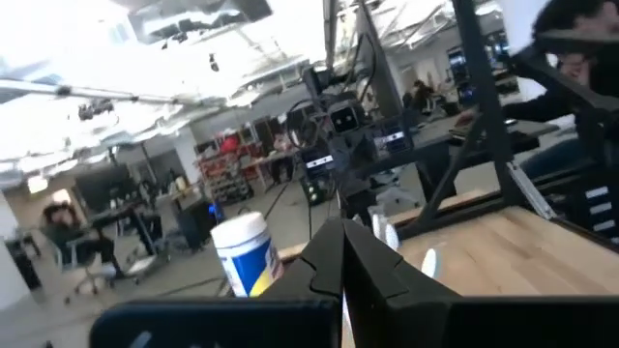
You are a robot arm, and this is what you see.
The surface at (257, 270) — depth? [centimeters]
56.4 cm.

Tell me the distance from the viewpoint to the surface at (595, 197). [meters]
0.698 m or so.

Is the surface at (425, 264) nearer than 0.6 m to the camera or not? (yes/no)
Yes

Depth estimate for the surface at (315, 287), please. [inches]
It's 2.4 in away.

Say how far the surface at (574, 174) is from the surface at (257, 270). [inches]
Somewhere around 28.5 in.

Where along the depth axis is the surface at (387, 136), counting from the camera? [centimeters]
Roughly 52.7 cm.

